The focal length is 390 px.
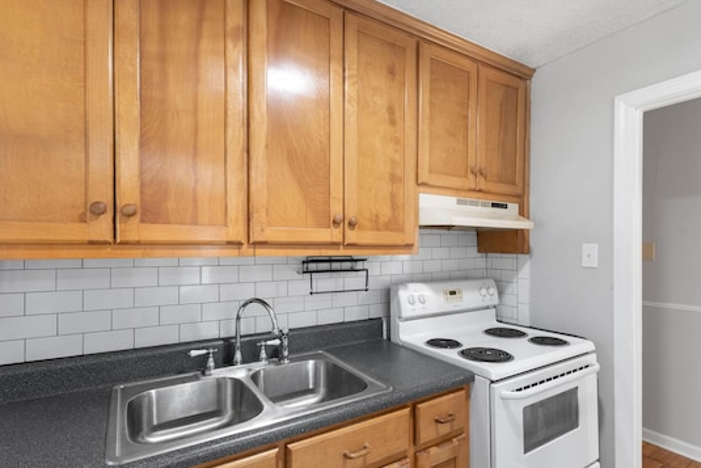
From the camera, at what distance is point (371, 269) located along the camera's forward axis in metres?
2.01

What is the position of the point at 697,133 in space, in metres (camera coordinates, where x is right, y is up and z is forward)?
(2.30, 0.67, 2.53)

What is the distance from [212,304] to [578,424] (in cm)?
166

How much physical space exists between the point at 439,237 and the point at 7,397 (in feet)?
6.46

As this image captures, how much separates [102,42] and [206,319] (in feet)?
3.30

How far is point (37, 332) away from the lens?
1.30 metres

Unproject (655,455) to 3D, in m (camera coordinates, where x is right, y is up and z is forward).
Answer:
(2.06, -1.49, 2.53)

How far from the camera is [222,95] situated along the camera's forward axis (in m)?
1.29

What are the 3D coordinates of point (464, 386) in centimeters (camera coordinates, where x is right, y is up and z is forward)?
(44, -59, 148)

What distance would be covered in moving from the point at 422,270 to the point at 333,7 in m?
1.36

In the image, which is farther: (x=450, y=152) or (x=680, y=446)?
(x=680, y=446)

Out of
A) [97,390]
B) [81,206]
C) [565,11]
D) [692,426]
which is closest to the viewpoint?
[81,206]

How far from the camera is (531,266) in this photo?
2.19m

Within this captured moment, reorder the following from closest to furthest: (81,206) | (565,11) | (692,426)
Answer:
(81,206), (565,11), (692,426)

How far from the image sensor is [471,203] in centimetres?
193

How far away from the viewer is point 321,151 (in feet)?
4.85

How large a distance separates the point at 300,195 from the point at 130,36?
695 mm

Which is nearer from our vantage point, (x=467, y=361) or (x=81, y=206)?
(x=81, y=206)

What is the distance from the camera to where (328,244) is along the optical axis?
150 cm

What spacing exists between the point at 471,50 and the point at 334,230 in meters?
1.16

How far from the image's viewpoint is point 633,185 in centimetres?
176

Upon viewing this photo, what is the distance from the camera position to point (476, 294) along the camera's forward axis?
7.17 feet
